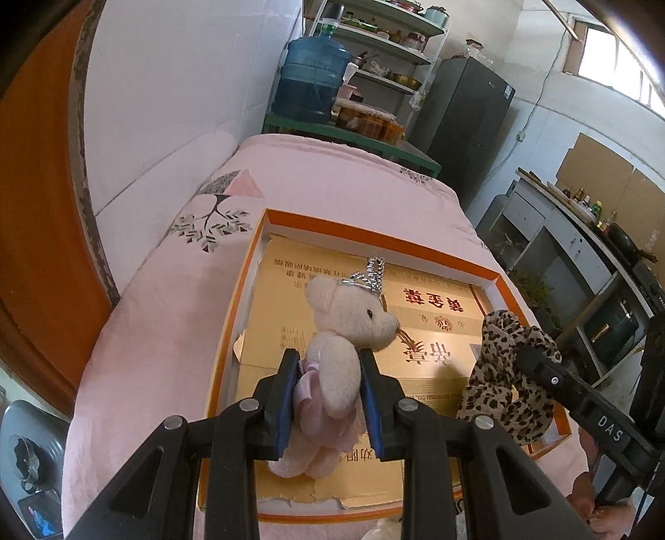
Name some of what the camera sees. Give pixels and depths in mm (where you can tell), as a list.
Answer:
- orange-rimmed box (375, 239): 247 mm
- blue water jug (310, 79)
- white wall (175, 104): 161 mm
- small cream teddy bear (341, 332): 113 mm
- dark fridge (466, 121): 1545 mm
- pink quilt (333, 175): 425 mm

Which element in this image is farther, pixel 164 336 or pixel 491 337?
pixel 491 337

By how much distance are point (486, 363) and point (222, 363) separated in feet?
0.589

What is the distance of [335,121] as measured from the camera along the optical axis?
0.958 m

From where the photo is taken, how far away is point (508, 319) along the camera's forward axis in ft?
0.540

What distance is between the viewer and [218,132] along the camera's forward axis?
1.072 ft

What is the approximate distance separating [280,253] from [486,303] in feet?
0.834

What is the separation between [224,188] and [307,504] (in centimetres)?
34.4

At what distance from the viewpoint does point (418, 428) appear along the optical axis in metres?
0.064

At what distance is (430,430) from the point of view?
63mm

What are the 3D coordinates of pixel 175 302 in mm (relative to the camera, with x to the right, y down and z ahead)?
(-114, 9, 164)

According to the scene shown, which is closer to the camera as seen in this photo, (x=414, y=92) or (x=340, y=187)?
(x=340, y=187)

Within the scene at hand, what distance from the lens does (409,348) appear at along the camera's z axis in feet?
0.622

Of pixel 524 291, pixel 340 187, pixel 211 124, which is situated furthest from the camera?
pixel 524 291

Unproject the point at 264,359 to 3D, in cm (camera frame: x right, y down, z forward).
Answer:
(-4.0, 4.3, 15.2)

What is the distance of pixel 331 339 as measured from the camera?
0.349 feet

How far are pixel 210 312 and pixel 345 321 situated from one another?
0.350 ft

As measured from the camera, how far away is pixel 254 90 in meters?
0.473
